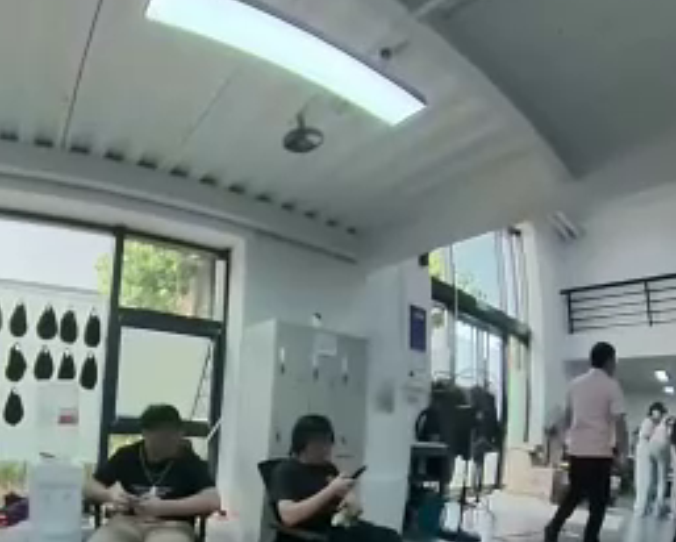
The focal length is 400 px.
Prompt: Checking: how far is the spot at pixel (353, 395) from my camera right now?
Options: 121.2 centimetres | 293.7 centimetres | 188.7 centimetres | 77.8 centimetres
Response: 293.7 centimetres

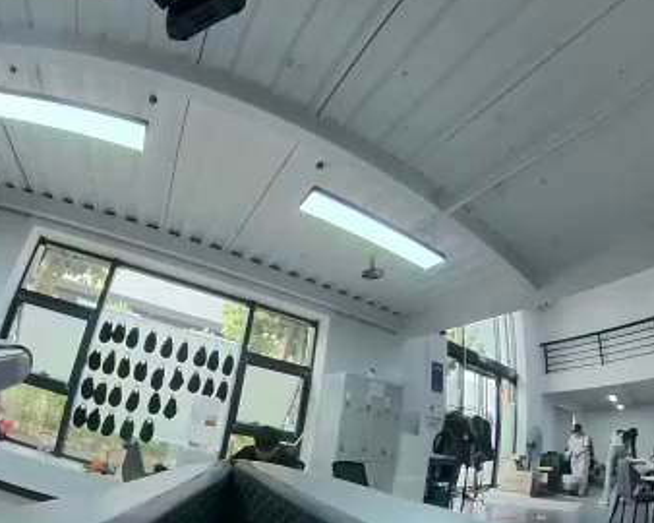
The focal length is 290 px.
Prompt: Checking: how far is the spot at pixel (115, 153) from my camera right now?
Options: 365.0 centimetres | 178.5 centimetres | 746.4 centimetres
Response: 178.5 centimetres

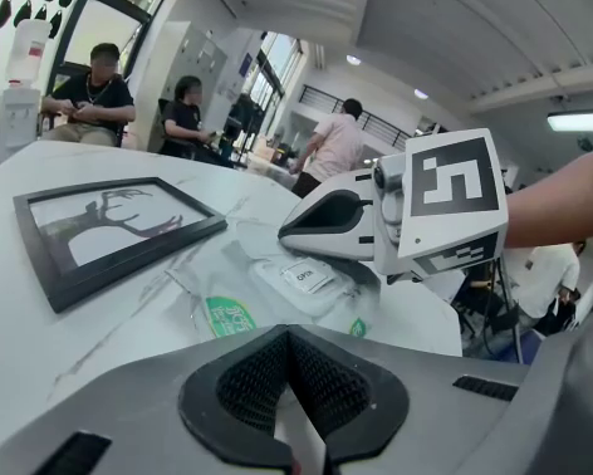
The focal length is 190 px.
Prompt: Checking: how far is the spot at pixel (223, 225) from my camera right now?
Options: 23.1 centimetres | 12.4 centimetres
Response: 23.1 centimetres

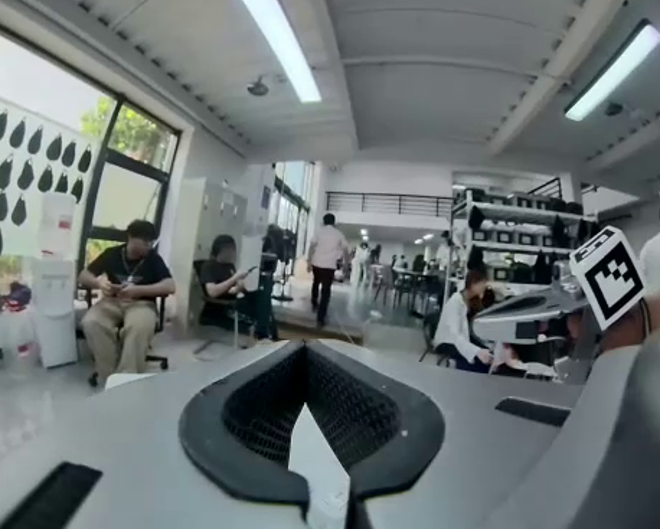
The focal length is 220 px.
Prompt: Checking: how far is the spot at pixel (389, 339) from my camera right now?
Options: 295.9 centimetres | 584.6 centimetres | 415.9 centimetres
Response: 295.9 centimetres

